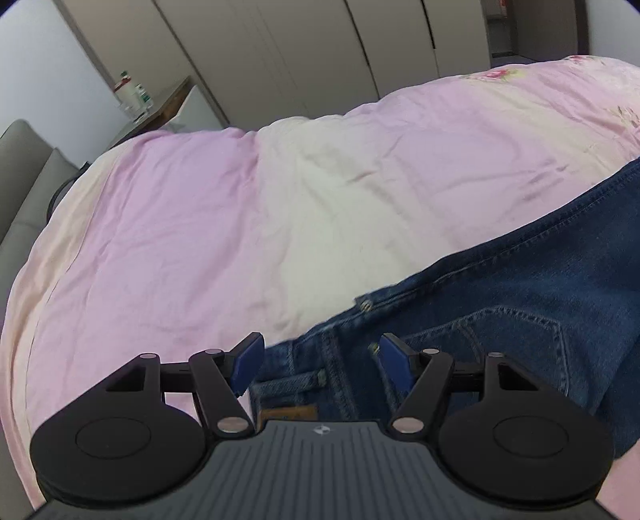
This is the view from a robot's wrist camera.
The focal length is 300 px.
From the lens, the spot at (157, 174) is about 48.0 centimeters away.
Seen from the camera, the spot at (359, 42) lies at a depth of 121.3 centimeters.
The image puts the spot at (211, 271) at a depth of 35.9 centimeters.
